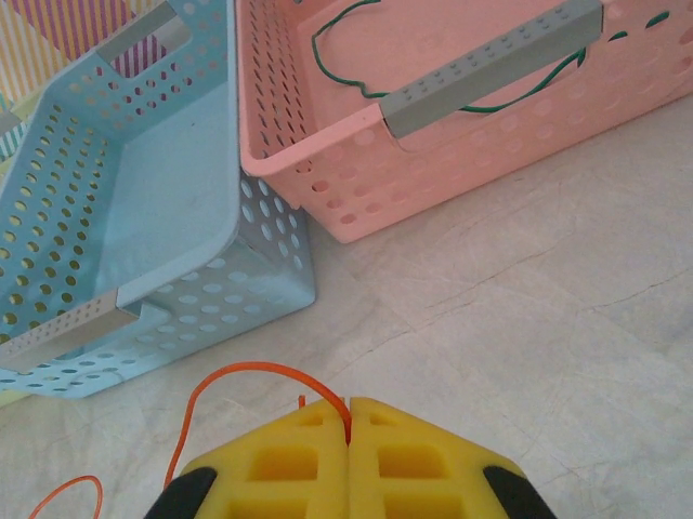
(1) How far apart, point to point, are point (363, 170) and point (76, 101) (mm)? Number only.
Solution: 341
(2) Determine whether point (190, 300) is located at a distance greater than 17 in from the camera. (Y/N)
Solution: N
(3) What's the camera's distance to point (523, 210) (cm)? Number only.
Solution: 20.6
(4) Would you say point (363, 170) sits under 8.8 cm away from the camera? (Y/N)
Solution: N
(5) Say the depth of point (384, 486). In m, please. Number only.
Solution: 0.059
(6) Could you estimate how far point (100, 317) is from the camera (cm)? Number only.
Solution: 18.1
